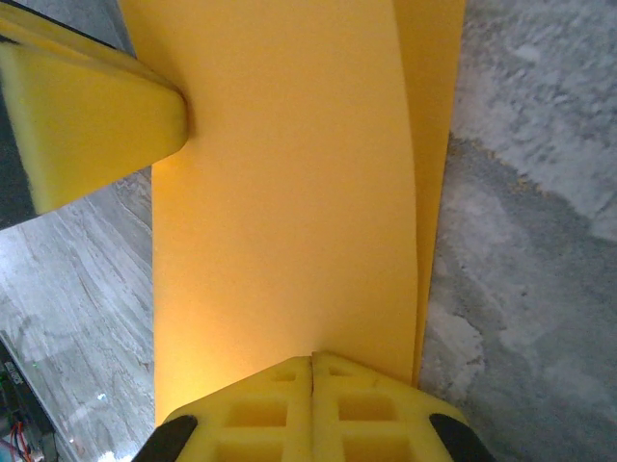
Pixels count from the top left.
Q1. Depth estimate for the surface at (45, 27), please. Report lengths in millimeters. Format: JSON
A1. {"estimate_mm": 97}

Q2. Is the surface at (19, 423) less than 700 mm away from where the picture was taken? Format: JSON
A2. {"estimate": true}

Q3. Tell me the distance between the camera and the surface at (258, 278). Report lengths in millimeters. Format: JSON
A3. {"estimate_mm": 100}

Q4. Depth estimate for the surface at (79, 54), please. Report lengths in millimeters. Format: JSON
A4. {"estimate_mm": 88}

